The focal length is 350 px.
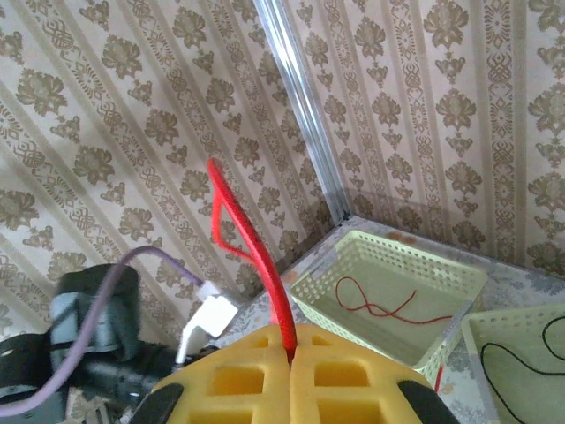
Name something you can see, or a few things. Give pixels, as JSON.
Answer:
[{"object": "red cable", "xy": [265, 265]}]

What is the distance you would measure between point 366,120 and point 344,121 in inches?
2.64

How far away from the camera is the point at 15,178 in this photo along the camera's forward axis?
54.7cm

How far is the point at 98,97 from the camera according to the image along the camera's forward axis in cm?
58.9

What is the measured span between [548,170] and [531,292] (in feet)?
0.69

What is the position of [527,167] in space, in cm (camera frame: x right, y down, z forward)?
(37.8, -6.9, 53.2)

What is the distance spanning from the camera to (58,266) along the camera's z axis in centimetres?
61.3

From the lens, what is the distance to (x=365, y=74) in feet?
2.18

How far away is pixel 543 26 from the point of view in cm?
41.8

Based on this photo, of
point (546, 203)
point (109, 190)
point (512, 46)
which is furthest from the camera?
point (109, 190)

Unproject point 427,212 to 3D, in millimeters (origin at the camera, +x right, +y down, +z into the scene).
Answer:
(314, 1, 756)

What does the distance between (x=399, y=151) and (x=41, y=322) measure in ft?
2.49

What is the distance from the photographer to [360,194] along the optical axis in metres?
0.90

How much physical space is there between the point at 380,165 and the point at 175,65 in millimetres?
478

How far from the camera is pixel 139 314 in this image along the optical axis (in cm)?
31.8

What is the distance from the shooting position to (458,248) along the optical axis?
71.5 centimetres

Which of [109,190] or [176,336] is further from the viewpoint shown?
[176,336]

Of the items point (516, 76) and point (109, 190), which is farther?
point (109, 190)
